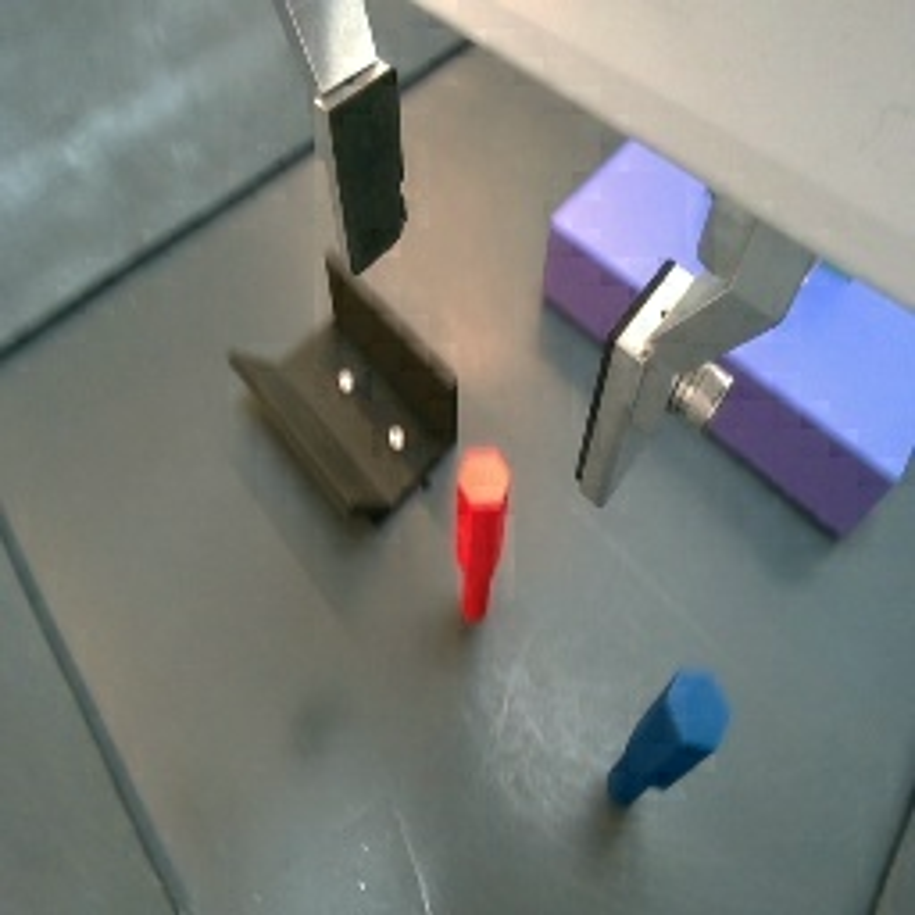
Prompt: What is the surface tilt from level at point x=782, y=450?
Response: 88°

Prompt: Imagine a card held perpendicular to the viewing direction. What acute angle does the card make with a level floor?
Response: 34°

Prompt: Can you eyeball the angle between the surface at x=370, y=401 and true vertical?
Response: 89°

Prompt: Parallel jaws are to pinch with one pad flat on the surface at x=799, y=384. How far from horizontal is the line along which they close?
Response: 89°

